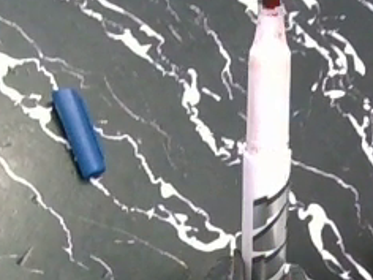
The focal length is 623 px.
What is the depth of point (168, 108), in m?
0.322
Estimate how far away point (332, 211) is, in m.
0.363
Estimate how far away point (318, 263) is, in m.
0.348
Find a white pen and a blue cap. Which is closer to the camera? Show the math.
White pen: at (269, 159), depth ~ 12.5 cm
Blue cap: at (79, 132), depth ~ 28.3 cm
Comparison: 12.5 < 28.3
Closer to the camera: white pen
